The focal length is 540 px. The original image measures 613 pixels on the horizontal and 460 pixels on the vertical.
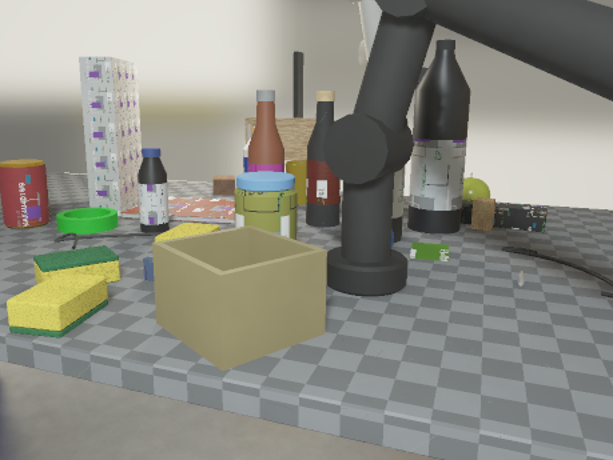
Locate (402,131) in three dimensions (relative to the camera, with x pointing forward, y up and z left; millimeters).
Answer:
(618, 113, -109)

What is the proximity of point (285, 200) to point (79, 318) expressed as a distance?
0.256m

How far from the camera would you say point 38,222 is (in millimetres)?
905

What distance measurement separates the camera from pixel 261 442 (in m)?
1.555

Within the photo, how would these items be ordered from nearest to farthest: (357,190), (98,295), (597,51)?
(597,51) < (98,295) < (357,190)

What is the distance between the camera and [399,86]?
0.574 m

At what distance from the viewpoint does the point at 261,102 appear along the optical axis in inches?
33.43

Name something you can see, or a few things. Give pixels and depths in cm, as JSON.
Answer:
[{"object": "sponge", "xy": [78, 263], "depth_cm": 62.2}, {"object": "box", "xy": [111, 131], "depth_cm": 95.7}, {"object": "bottle", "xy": [440, 146], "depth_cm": 87.1}]

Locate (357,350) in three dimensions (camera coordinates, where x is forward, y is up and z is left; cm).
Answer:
(49.5, -10.8, -4.6)

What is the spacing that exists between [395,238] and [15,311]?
1.780 ft

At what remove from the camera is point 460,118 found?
34.03 inches

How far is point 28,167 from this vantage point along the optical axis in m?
0.877

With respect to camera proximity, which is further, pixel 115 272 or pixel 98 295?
pixel 115 272

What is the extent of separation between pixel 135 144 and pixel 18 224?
0.989 feet

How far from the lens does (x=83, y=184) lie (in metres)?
1.333

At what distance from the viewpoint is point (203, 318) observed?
463 mm

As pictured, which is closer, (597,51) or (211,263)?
(597,51)

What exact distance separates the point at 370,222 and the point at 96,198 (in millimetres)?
589
